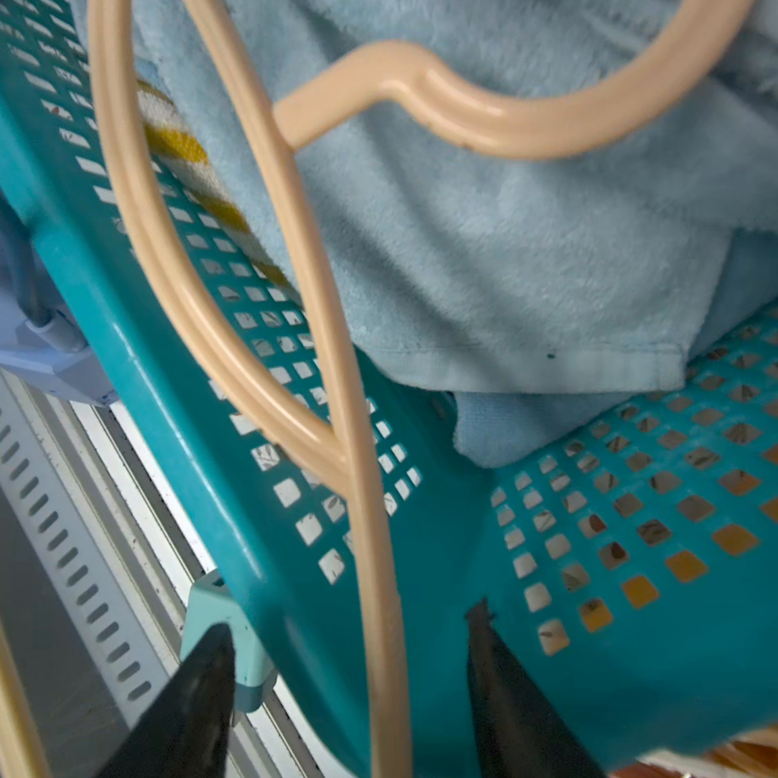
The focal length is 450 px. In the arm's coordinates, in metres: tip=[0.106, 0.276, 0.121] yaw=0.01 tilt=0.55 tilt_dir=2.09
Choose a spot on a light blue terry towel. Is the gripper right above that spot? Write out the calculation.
Light blue terry towel: pixel (521, 276)
Where the gripper would land: (368, 629)
Offset right in the image ≈ 0.036 m
Offset up in the image ≈ 0.083 m
Image right, in the arm's axes = (cos(yaw), sin(yaw)) = (cos(0.01), sin(0.01)) = (1.000, 0.010)
Image up, in the arm's axes = (-sin(yaw), cos(yaw)) = (-0.010, 1.000)
Move = offset right × image right + offset up × image up = 0.036 × (1.000, 0.010) + 0.083 × (-0.010, 1.000) = (0.035, 0.083) m
Target = tip + move = (0.106, 0.276) + (0.035, 0.083) = (0.141, 0.359) m
Distance to move = √(0.035² + 0.083²) = 0.090 m
Lined up (within 0.02 m)? 0.090 ≥ 0.02, so no
